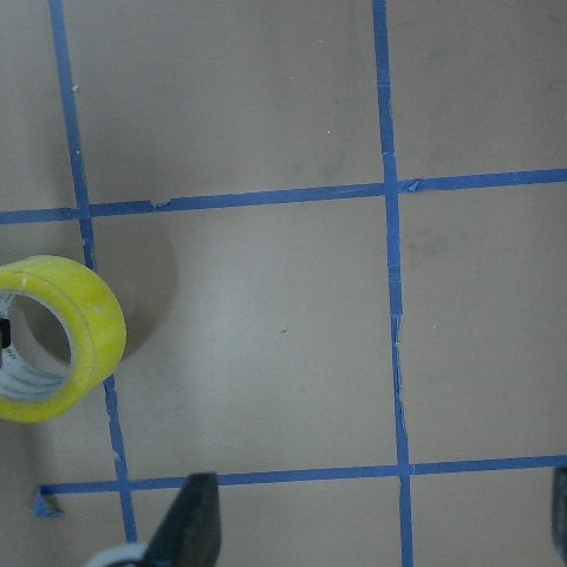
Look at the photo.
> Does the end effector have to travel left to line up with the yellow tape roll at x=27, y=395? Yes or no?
yes
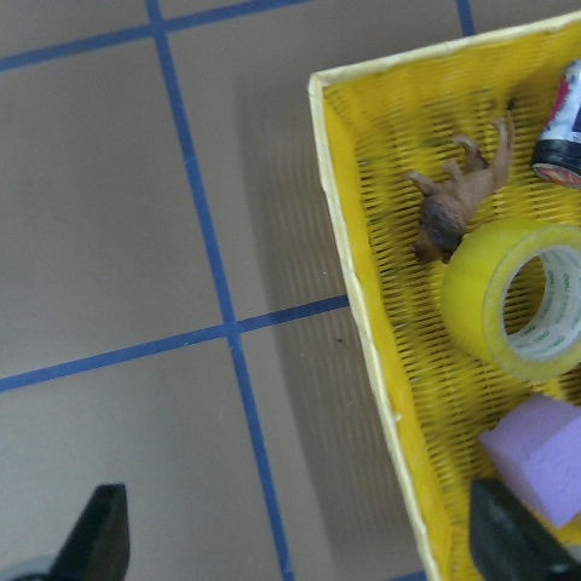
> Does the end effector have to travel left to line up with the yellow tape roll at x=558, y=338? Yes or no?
no
